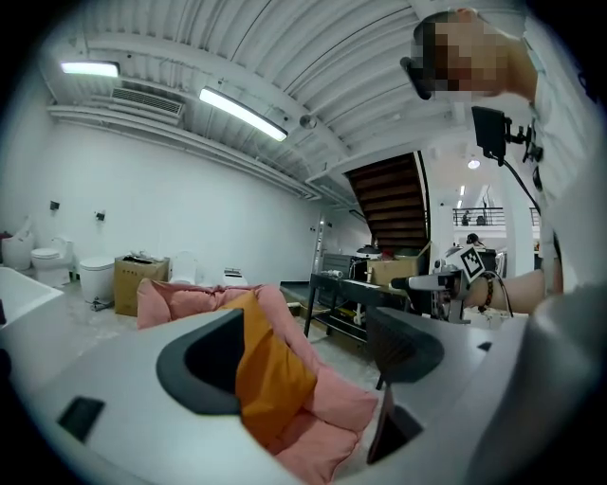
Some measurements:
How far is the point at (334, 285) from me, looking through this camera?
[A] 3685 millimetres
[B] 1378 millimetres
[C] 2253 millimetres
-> B
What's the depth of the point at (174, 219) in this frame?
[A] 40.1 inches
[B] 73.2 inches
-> B
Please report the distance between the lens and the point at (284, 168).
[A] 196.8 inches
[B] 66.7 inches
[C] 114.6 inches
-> C
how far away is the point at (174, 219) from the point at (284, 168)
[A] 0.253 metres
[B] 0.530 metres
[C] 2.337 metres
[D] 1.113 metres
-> C
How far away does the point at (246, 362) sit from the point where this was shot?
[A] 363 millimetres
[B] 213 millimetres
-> A
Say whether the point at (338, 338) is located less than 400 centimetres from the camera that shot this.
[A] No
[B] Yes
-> B
